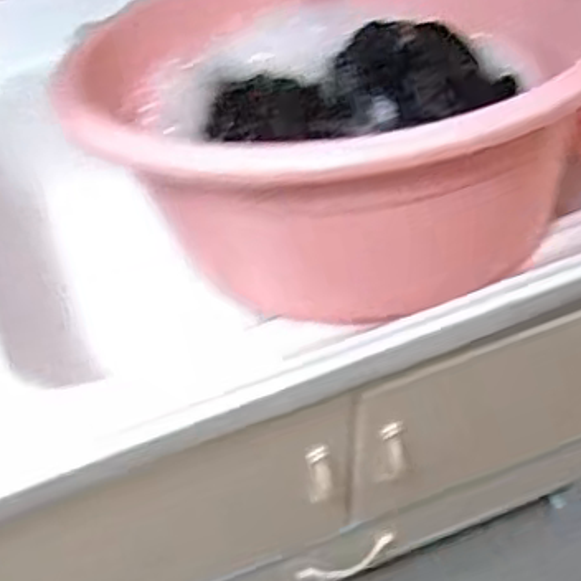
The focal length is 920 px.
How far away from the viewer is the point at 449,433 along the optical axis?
1.15 meters

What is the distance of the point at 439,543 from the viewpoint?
1.24m

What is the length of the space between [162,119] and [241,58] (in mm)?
94

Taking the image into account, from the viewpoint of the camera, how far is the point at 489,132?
0.61 metres

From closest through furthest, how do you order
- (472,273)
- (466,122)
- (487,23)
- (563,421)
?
(466,122), (472,273), (487,23), (563,421)

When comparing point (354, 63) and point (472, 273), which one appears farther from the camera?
point (354, 63)

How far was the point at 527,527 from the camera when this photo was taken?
1185 mm

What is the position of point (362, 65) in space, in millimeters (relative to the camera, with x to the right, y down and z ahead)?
(62, -195, 793)

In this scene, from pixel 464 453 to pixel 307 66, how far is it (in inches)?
22.64

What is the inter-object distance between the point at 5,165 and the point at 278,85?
24.6cm

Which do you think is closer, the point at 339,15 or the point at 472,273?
the point at 472,273

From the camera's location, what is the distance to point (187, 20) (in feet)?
2.61

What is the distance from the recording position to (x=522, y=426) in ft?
3.71

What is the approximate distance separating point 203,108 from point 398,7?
0.20 m

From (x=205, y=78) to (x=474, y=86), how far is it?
229 millimetres

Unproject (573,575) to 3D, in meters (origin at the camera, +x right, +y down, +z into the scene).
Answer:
(0.357, 0.359, 1.151)

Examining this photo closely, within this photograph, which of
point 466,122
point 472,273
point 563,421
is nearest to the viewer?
point 466,122

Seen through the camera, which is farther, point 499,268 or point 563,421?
point 563,421

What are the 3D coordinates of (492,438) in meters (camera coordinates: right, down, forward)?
(0.253, 0.185, 1.144)

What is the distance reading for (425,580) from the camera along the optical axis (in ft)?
4.08

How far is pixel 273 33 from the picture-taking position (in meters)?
0.80

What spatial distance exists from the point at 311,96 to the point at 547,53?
0.20m

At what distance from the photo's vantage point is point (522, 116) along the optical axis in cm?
60.1
